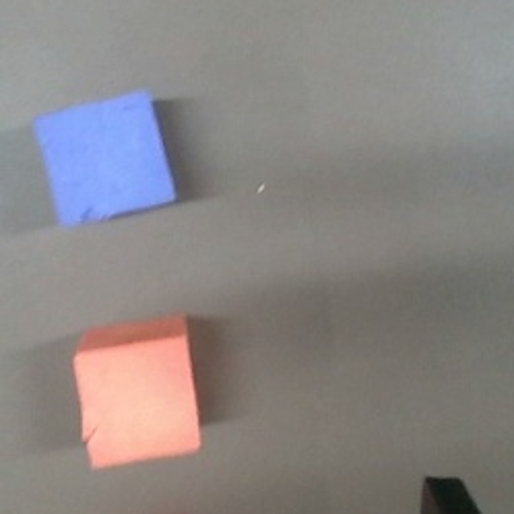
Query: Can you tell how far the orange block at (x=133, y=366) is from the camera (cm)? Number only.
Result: 42.2
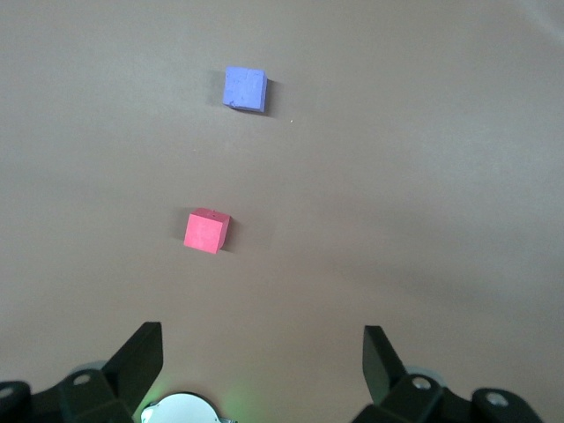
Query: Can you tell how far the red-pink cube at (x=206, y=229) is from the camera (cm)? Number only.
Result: 59.1
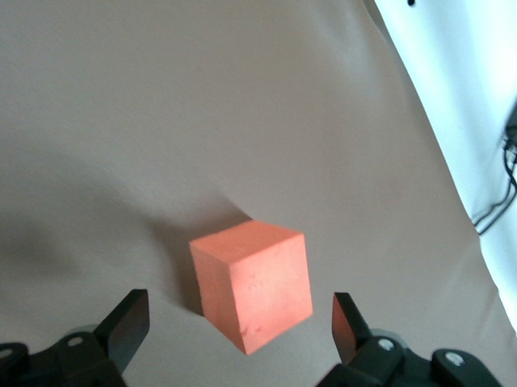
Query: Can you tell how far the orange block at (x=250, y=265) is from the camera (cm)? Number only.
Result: 18.1
